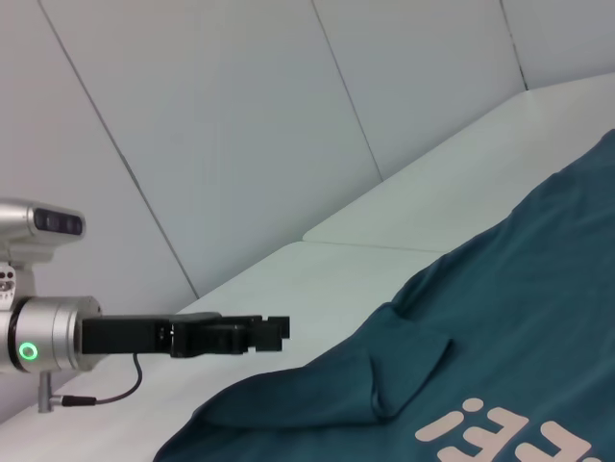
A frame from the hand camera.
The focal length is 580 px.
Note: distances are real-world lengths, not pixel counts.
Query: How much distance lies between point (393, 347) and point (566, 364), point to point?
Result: 13.3 centimetres
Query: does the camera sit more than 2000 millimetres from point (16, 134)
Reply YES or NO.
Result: NO
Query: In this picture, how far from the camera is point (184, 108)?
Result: 86.1 centimetres
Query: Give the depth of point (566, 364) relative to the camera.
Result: 38.4 centimetres
